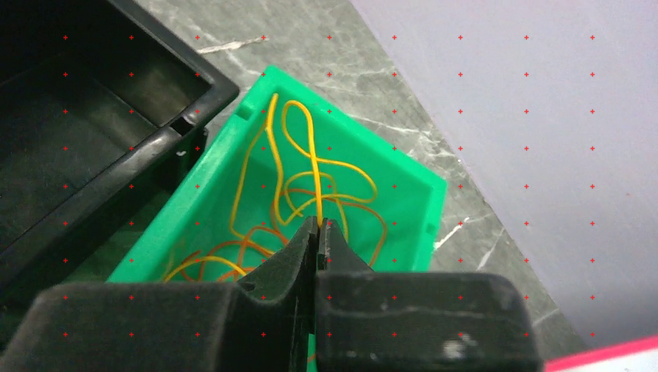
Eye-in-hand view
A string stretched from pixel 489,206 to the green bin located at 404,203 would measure 167 mm.
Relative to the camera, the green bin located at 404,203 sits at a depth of 203 mm.
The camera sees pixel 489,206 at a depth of 329 mm.
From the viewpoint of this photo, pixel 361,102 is 302 mm away.
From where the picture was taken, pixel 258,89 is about 163 mm away.
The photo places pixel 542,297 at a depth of 315 mm.
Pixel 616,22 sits 218 mm from the camera.
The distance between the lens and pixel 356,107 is 296 mm.
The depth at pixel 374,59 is 330 mm.
